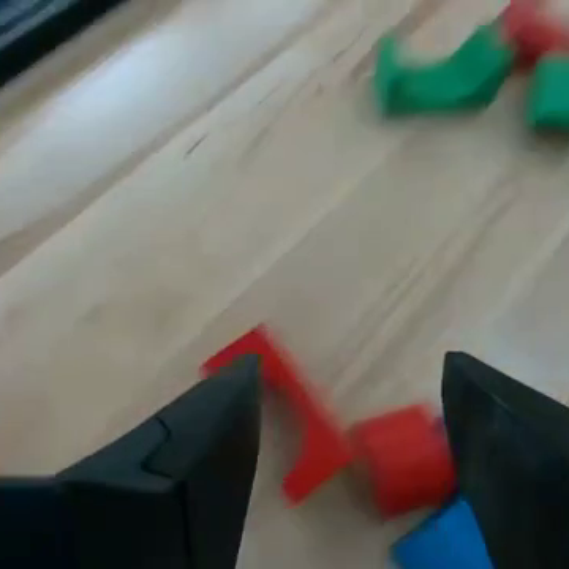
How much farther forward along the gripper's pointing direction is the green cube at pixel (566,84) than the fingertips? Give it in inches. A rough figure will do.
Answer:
7 in.
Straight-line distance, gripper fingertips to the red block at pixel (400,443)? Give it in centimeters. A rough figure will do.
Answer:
9 cm.
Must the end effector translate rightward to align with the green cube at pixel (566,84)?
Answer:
Yes.
